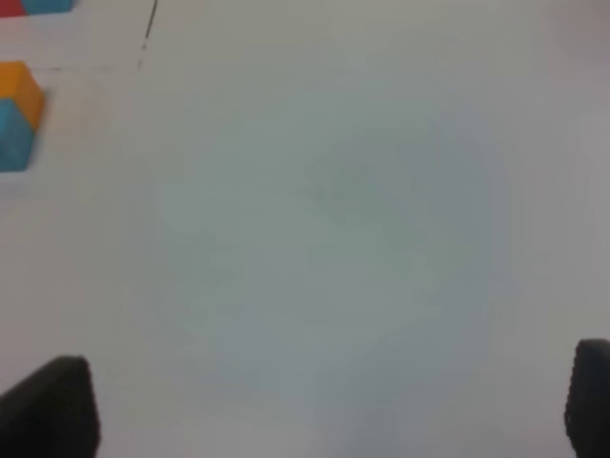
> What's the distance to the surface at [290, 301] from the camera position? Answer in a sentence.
Its depth is about 13.7 inches.
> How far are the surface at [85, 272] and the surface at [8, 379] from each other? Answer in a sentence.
I'd say 2.8 inches.
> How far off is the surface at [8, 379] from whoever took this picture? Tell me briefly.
12.6 inches from the camera.
